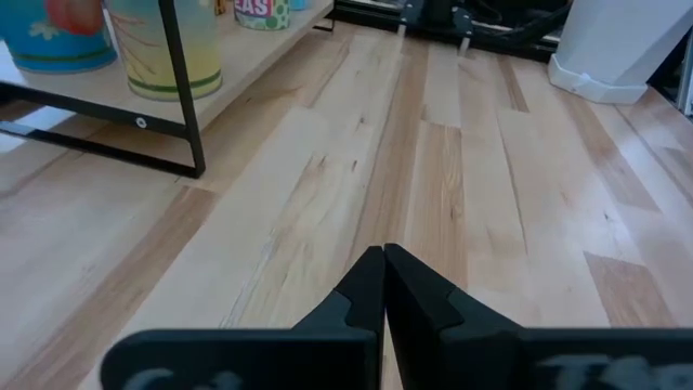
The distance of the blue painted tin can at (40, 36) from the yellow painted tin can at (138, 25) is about 83 mm.
